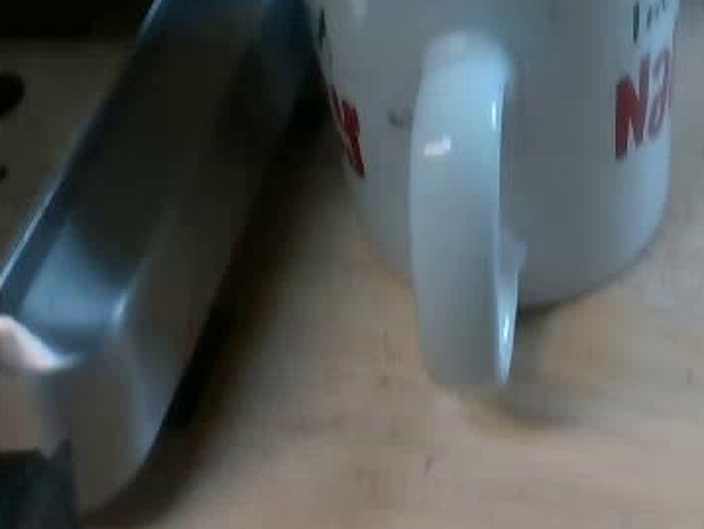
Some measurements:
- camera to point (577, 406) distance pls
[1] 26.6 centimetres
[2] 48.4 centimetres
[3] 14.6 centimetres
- [1] 26.6 centimetres
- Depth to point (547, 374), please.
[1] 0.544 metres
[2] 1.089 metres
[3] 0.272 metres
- [3] 0.272 metres
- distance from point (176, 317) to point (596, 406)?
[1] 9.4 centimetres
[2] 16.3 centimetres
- [1] 9.4 centimetres
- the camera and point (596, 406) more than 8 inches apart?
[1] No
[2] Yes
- [2] Yes
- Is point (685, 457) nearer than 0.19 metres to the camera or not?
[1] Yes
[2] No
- [2] No
